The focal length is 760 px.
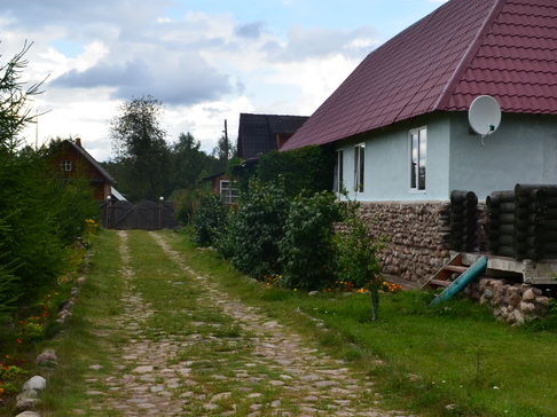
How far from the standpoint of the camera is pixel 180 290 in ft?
52.1

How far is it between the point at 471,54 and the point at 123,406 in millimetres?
10494

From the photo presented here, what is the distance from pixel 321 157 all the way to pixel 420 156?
7506 mm

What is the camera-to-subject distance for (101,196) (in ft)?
190

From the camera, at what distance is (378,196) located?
18487 millimetres

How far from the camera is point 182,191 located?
165 ft

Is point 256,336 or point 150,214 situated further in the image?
point 150,214

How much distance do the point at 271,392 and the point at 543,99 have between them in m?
9.44

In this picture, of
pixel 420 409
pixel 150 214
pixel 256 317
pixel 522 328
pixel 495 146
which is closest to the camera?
pixel 420 409

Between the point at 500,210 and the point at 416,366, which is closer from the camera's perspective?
the point at 416,366

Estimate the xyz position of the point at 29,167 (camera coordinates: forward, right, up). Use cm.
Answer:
(945, -300, 49)

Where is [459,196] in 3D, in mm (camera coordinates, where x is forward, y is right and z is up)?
(13234, 3193, 213)

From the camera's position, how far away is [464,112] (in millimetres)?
13987

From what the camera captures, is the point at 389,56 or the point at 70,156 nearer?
the point at 389,56

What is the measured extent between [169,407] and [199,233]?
22.5 meters

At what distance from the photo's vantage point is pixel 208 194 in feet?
100

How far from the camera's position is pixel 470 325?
10285mm

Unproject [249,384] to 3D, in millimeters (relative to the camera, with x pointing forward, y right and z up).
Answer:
(7696, -289, -1768)

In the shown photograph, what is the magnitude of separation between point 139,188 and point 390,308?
6701 cm

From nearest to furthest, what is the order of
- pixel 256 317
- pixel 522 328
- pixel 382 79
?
1. pixel 522 328
2. pixel 256 317
3. pixel 382 79

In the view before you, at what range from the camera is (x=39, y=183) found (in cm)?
1040

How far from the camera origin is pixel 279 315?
12036 millimetres

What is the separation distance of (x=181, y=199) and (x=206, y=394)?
1527 inches
